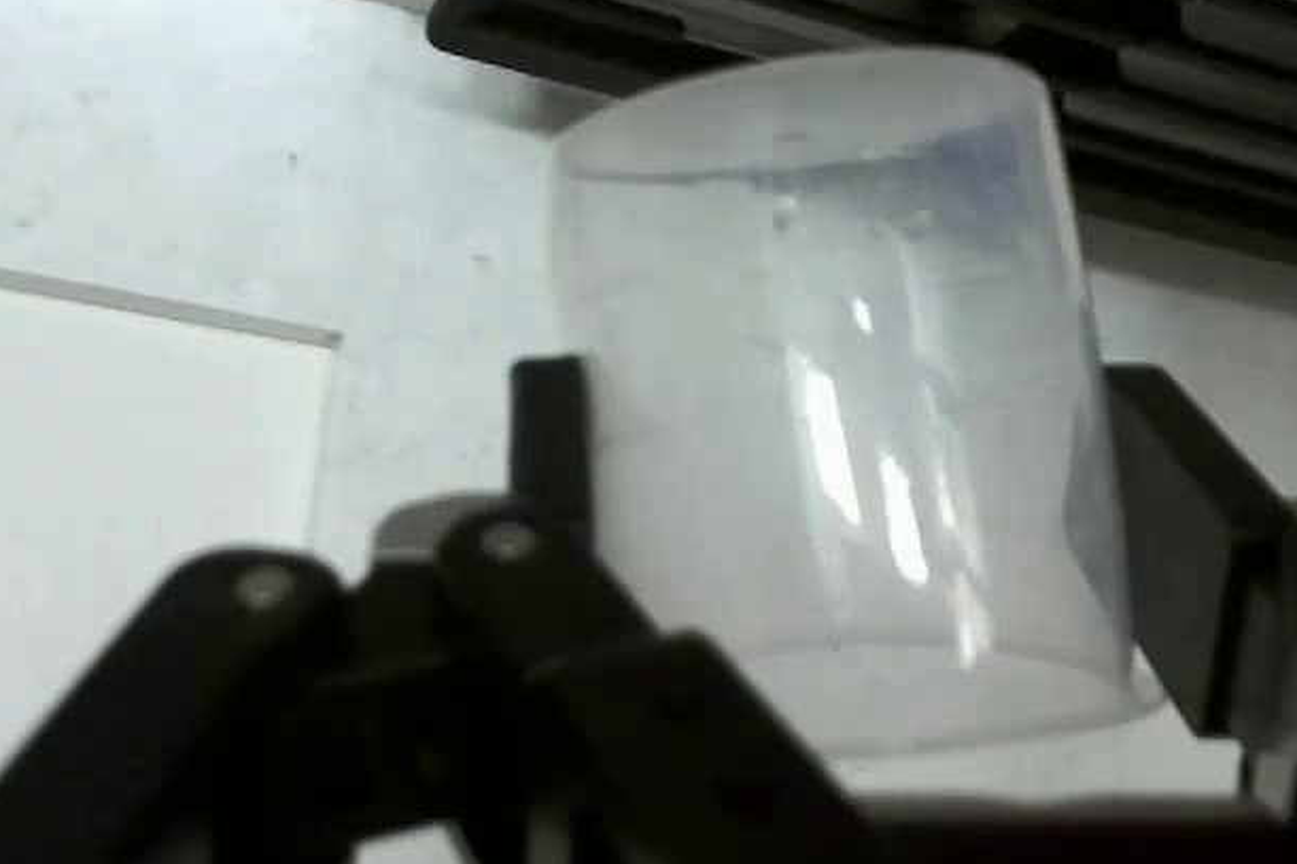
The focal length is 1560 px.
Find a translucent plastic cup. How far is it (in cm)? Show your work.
Location: (822, 296)
Edge pixels: (783, 61), (897, 752)
Span in the image = √((897 − 783)² + (752 − 61)²) = 700 px
Physical span ≈ 6.9 cm
Distance = focal length × physical span ÷ span in the image = 1560 × 6.9 ÷ 700 = 15.4 cm
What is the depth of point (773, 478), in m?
0.149
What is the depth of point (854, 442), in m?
0.149
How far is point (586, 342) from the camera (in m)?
0.160
